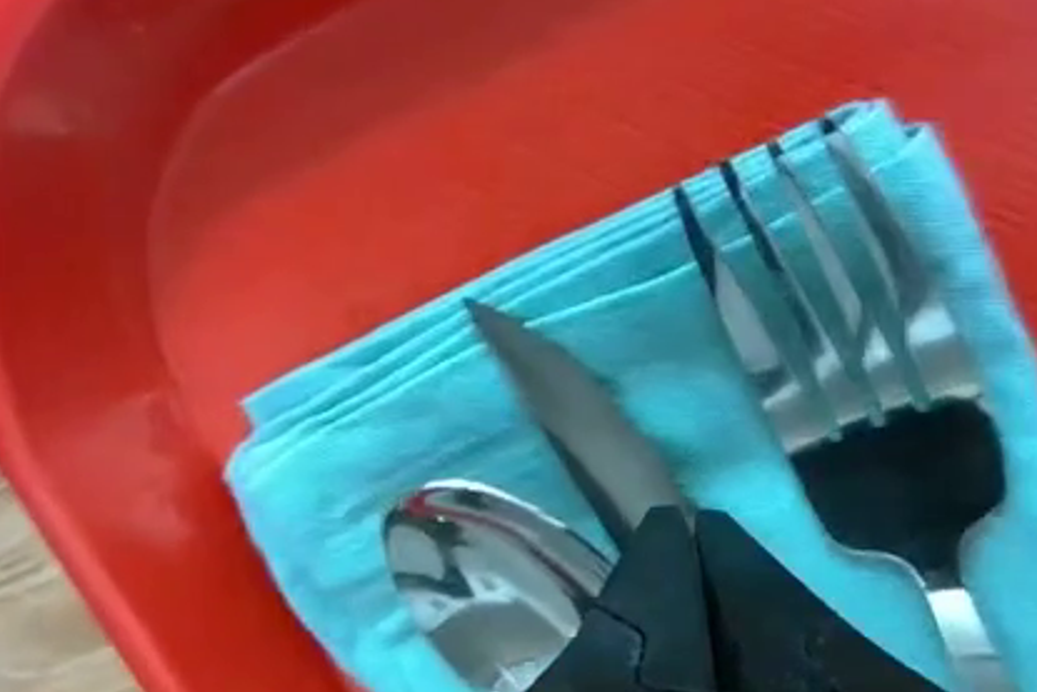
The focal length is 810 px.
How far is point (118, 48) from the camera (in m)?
0.11
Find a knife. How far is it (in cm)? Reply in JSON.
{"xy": [615, 465], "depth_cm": 12.3}
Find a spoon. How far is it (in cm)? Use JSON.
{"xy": [501, 573], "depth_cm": 13.0}
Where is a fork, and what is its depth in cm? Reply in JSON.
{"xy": [850, 346], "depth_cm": 11.0}
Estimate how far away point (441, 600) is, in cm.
13.4
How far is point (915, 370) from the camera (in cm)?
11.0
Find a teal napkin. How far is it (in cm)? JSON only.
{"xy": [393, 418], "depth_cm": 12.6}
